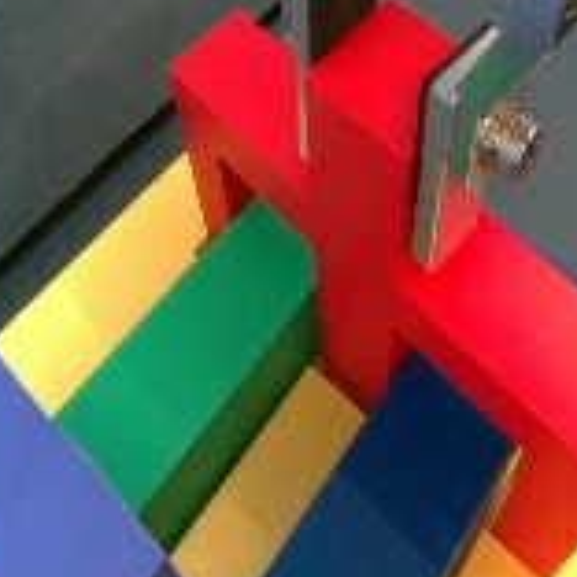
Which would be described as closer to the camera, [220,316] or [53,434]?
[53,434]

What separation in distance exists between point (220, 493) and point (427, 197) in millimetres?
105

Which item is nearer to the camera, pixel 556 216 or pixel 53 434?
pixel 53 434

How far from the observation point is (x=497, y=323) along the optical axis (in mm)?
139

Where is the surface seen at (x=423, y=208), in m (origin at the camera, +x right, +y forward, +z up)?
(0.030, 0.128, 0.013)

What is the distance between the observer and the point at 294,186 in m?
0.167

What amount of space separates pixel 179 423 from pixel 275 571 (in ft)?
0.151

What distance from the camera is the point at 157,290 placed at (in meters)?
0.232

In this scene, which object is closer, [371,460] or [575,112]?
[371,460]

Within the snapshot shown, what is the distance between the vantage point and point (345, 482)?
0.509 ft

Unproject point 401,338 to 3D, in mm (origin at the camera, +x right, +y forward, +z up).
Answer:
(33, 167, -11)

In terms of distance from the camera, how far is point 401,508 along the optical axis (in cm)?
15.0

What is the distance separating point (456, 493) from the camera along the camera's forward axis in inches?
5.90

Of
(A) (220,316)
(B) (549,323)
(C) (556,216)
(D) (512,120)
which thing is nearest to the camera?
(D) (512,120)

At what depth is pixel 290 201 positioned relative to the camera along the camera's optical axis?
173 millimetres

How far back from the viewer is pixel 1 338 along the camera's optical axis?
0.227 meters

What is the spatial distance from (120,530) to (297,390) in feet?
0.331

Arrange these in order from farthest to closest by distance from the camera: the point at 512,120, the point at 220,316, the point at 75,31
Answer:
the point at 75,31
the point at 220,316
the point at 512,120

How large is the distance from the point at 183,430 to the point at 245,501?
0.100ft

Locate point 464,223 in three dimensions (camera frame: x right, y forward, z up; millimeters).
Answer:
(42, 135, 12)

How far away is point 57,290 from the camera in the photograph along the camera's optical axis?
0.236 meters

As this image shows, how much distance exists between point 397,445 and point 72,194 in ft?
0.803

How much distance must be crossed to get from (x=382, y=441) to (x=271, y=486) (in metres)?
0.047
